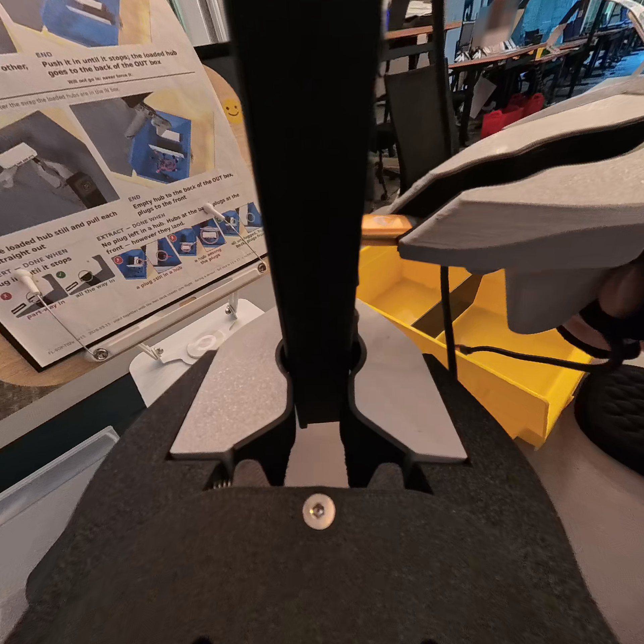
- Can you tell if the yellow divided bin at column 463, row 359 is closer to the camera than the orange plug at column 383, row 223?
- no
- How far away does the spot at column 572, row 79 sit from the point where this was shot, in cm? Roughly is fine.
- The spot at column 572, row 79 sits about 411 cm away.
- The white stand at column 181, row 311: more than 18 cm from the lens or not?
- yes
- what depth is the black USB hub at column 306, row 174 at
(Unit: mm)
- The depth is 49 mm.
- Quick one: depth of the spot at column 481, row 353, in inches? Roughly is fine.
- Somewhere near 14 in.
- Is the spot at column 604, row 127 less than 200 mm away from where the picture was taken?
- yes
